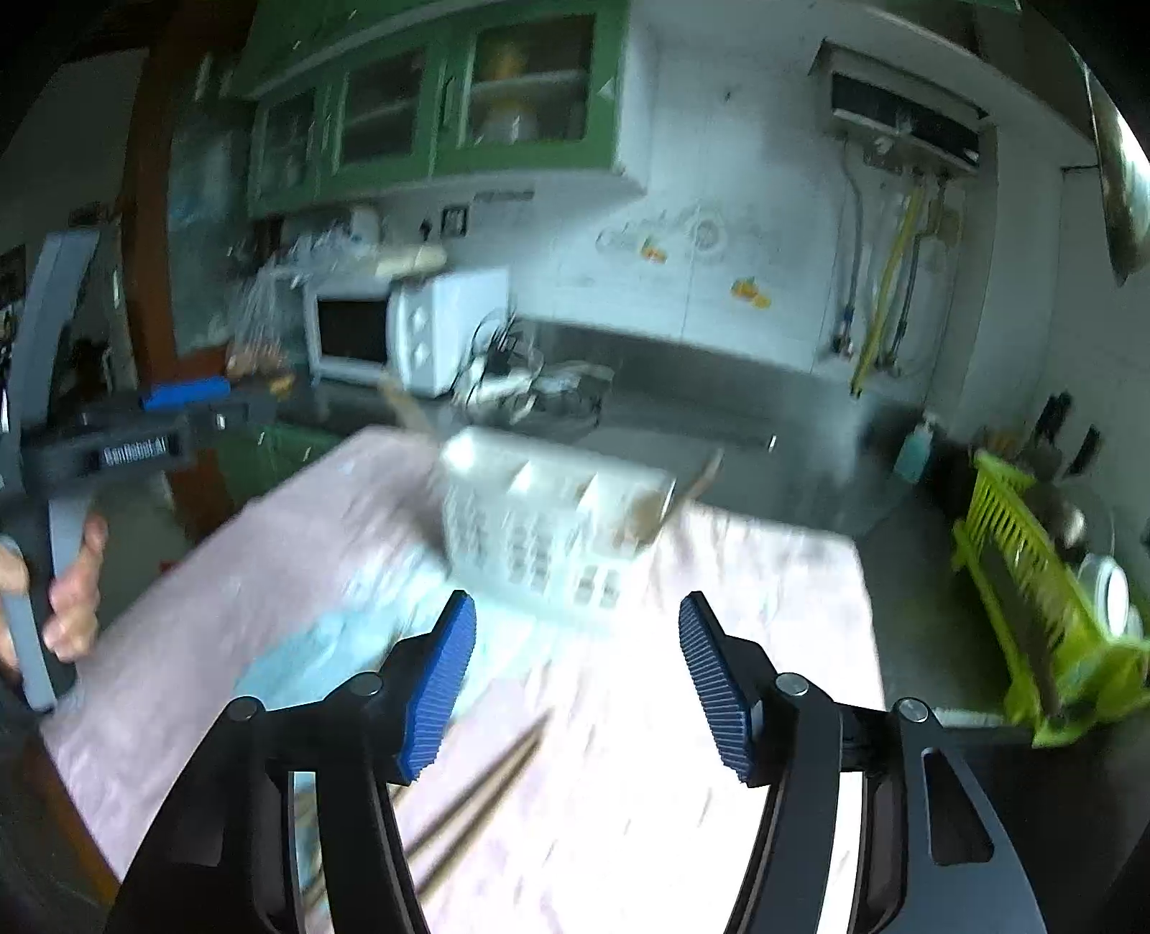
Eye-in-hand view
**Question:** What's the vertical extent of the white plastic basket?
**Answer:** 140 mm

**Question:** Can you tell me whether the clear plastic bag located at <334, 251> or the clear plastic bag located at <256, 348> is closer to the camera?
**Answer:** The clear plastic bag located at <334, 251>

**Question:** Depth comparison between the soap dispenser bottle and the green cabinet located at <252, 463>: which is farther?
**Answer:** The green cabinet

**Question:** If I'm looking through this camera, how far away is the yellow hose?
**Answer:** 815 mm

